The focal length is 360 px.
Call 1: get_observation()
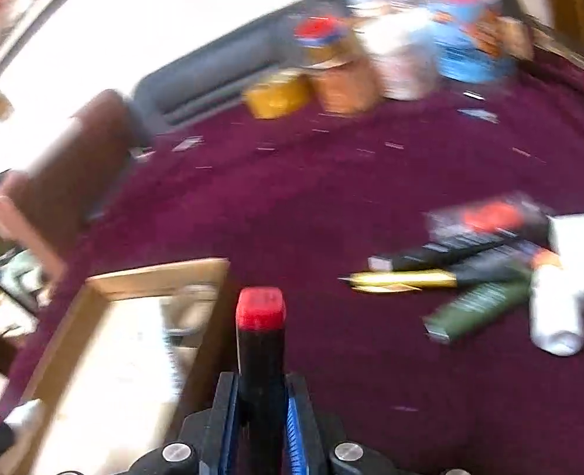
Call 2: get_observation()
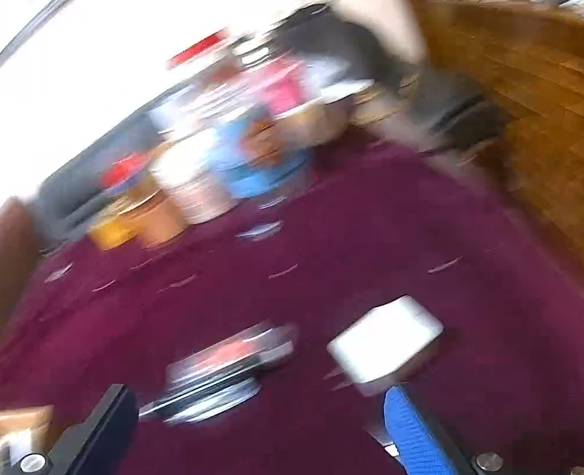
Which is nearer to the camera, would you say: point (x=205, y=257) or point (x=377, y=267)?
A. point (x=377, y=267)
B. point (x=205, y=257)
A. point (x=377, y=267)
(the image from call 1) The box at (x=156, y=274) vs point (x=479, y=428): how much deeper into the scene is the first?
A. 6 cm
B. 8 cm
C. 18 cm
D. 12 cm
C. 18 cm
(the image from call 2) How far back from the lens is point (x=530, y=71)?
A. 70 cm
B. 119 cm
A. 70 cm
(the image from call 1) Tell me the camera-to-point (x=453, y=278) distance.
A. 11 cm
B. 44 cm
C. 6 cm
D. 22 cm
D. 22 cm
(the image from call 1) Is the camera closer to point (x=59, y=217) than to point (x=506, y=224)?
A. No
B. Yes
A. No
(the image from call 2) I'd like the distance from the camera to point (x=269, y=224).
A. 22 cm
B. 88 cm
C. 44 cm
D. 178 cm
C. 44 cm
